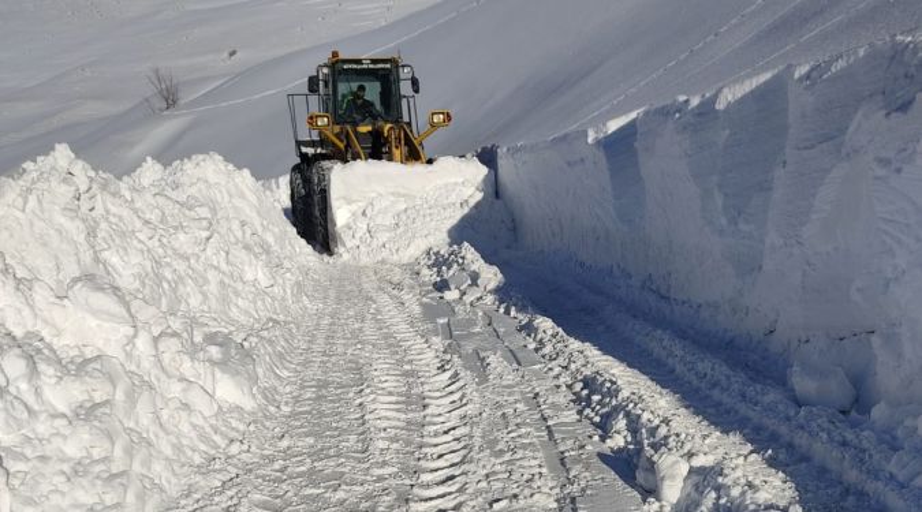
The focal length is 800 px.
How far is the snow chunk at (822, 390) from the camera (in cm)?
398.4
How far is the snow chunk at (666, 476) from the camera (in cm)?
340.6
